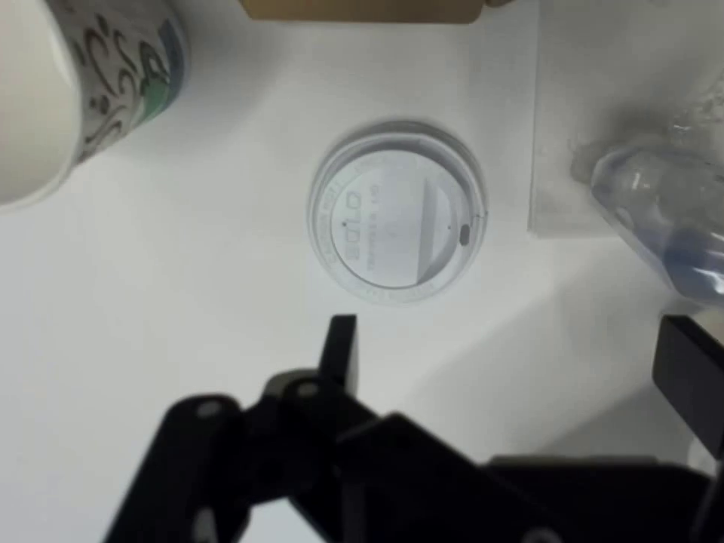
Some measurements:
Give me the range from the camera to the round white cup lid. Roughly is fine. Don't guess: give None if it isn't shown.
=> The range from the camera to the round white cup lid is 269 millimeters.
